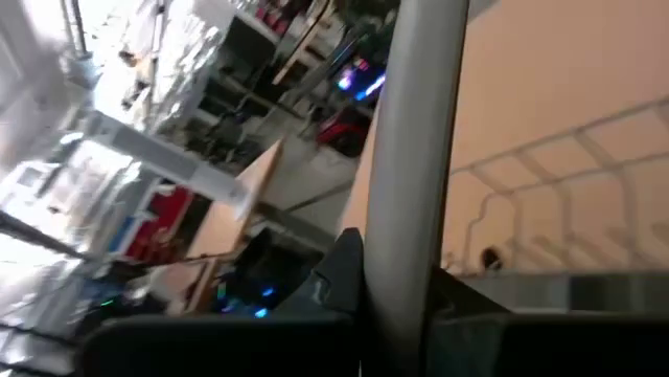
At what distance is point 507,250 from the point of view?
52.1 centimetres

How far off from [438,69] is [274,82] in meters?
3.85

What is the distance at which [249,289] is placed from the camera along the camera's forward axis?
2520 millimetres

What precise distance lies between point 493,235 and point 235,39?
3.61m

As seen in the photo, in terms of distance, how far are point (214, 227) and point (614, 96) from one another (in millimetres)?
2293

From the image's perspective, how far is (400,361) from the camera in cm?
6.9

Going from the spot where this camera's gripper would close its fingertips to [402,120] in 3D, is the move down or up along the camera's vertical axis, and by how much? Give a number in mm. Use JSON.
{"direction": "up", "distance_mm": 32}

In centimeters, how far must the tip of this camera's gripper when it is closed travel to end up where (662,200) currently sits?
45.6

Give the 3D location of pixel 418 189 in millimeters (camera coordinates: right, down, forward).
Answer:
(17, 0, 68)

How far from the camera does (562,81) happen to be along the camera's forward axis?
583 mm

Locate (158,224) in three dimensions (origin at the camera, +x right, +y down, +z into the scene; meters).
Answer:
(-2.048, 0.445, 3.965)

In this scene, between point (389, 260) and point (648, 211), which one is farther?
point (648, 211)

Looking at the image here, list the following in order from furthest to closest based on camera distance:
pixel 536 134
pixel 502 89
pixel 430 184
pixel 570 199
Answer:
pixel 502 89
pixel 536 134
pixel 570 199
pixel 430 184

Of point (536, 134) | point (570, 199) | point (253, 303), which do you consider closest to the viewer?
point (570, 199)

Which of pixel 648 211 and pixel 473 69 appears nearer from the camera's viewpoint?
pixel 648 211

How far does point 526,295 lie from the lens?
0.46 m

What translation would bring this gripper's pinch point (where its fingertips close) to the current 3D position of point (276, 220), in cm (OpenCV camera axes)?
(-36.5, 19.4, 203.2)

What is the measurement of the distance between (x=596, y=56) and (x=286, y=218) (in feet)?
6.05

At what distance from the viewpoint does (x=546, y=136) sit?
55.8cm

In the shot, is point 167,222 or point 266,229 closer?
point 266,229

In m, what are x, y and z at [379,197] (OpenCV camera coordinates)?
(0.010, 0.002, 0.072)

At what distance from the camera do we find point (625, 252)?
15.29 inches

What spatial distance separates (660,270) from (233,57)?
3.84 m

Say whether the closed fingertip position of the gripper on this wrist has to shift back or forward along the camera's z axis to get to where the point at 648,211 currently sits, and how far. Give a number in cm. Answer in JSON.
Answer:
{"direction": "forward", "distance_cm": 27.9}

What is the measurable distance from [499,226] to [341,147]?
98.06 inches

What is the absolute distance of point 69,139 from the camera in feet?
13.44

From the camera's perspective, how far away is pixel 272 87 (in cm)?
377.2
